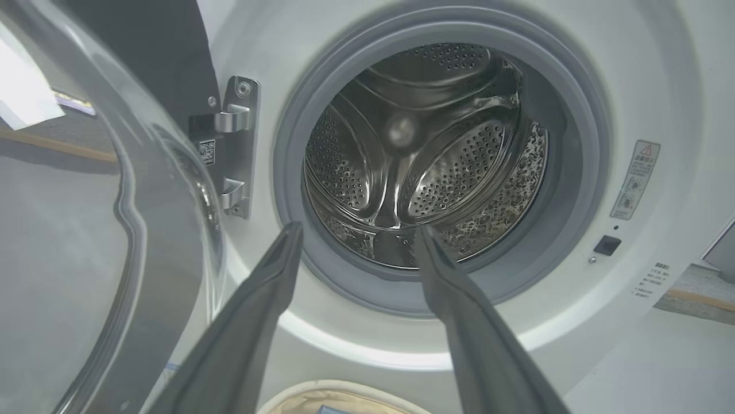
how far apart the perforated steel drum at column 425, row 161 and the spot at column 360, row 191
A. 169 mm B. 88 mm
A. 169 mm
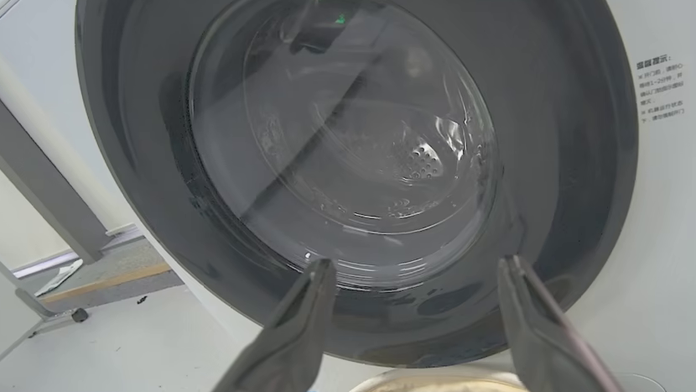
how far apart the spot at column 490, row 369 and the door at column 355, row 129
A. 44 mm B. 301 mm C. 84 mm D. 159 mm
B. 301 mm
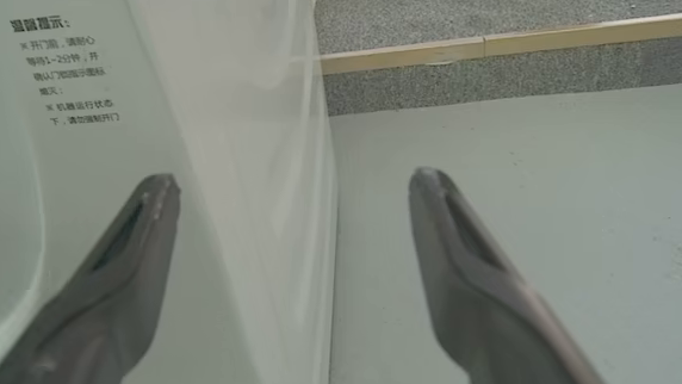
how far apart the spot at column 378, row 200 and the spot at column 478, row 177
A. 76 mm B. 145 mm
B. 145 mm
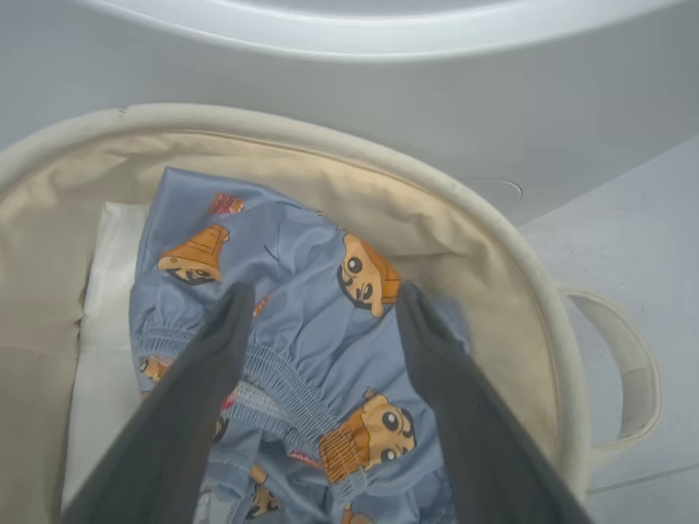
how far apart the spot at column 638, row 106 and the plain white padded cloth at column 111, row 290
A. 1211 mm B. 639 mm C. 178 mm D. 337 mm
D. 337 mm
